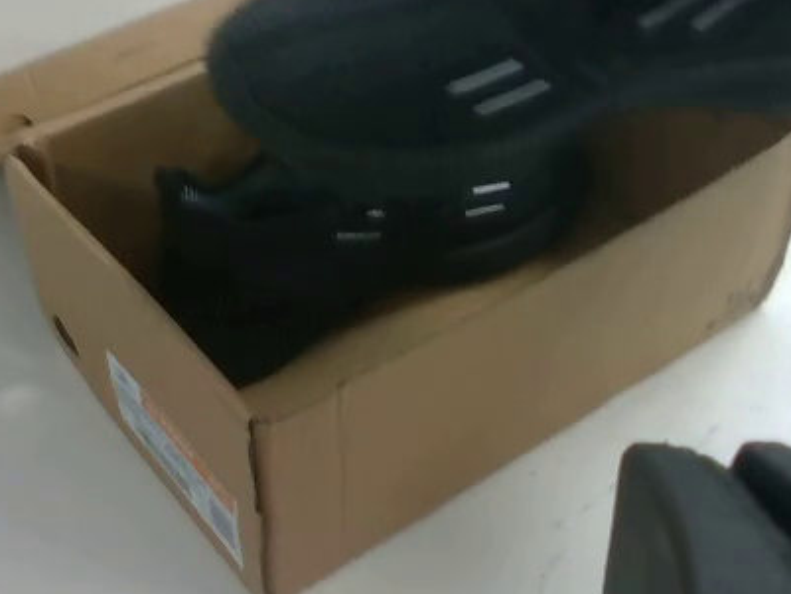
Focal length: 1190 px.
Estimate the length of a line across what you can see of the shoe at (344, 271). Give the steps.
Actual span ≈ 19.2 cm
Edge pixels: (160, 275), (513, 268)
Span in pixels = √((513 - 160)² + (275 - 268)²) = 353 px
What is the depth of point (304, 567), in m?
0.505
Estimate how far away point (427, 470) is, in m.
0.514
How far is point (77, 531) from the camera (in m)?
0.556
